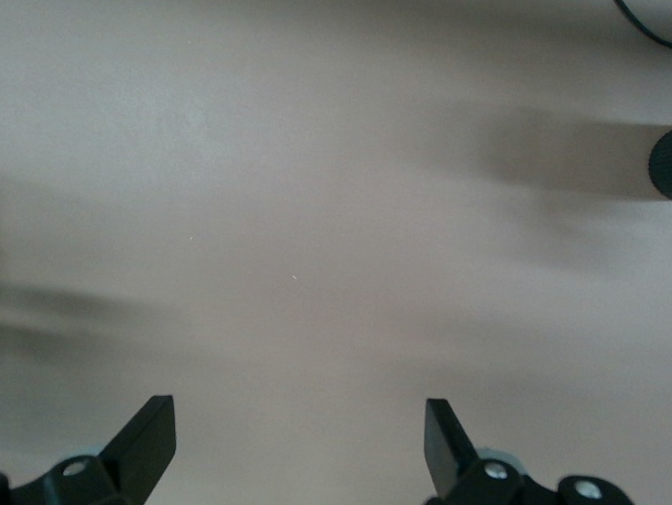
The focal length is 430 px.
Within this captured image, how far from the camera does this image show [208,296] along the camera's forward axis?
0.59 metres

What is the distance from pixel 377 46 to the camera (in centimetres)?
55.0

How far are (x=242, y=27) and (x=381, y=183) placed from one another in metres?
0.27

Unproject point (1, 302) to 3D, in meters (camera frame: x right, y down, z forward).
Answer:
(-0.474, 0.071, 0.593)

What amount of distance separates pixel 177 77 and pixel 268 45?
0.415ft

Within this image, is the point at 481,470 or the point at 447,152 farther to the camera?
the point at 447,152

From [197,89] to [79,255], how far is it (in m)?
0.28

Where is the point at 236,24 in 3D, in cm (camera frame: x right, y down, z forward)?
(-13.0, -29.6, 55.0)

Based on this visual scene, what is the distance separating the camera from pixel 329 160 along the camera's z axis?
0.57 m

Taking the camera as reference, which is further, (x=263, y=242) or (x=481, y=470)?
(x=263, y=242)

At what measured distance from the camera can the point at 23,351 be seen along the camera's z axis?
60.0 cm

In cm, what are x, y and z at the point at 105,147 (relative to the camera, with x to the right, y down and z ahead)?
(-31.1, -14.2, 56.9)

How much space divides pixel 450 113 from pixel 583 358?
0.38 m

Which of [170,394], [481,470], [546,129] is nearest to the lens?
[481,470]

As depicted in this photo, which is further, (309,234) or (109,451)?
(309,234)

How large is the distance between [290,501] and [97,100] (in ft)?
2.04

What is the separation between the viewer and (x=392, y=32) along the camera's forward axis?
21.55 inches

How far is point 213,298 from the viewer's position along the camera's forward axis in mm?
588

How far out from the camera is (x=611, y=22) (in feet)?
1.78

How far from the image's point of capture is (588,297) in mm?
578

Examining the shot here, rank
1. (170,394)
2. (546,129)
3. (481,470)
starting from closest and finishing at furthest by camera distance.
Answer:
(481,470), (546,129), (170,394)

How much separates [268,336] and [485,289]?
0.999ft

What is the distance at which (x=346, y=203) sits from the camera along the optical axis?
571mm
